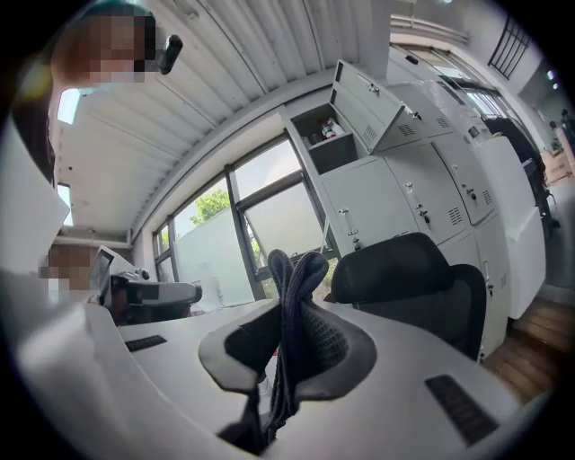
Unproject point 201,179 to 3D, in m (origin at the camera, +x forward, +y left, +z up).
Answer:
(1.809, 1.363, 0.806)

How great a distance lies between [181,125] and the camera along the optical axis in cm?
116.8

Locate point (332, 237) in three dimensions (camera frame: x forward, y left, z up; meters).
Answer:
(1.206, -0.383, -0.054)

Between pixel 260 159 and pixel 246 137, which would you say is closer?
pixel 246 137

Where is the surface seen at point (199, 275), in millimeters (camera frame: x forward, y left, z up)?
(1070, 826, -395)

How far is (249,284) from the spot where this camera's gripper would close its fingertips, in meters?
1.61

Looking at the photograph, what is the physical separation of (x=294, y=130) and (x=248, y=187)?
120.5 centimetres

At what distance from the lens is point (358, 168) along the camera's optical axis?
0.52 m

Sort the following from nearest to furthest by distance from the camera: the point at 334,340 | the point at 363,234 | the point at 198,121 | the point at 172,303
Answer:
1. the point at 334,340
2. the point at 172,303
3. the point at 363,234
4. the point at 198,121

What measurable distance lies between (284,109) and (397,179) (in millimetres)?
1493

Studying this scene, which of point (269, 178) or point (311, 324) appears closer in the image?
point (311, 324)

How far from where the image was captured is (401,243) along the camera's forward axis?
336 millimetres

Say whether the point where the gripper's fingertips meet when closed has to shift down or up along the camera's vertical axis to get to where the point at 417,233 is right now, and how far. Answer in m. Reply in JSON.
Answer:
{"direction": "up", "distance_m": 0.049}

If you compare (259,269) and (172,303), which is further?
(259,269)

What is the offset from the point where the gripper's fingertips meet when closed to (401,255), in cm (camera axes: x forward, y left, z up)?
(21.8, -32.2, -1.5)

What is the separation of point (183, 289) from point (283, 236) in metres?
1.39

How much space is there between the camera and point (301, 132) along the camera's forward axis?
0.75m

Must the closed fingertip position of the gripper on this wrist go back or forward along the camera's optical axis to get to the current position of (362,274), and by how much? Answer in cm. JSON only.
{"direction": "forward", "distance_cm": 29.1}

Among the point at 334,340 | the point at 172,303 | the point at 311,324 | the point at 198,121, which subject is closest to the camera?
the point at 334,340

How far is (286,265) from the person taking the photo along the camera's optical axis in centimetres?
10.9

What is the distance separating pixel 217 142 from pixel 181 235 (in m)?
1.74

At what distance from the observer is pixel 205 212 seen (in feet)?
6.22

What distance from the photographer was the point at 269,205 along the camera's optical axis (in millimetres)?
1581

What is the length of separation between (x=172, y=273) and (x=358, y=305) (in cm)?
308.2

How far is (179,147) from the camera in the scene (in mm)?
1439

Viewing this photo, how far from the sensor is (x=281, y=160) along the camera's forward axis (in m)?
1.58

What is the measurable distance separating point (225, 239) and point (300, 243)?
983 mm
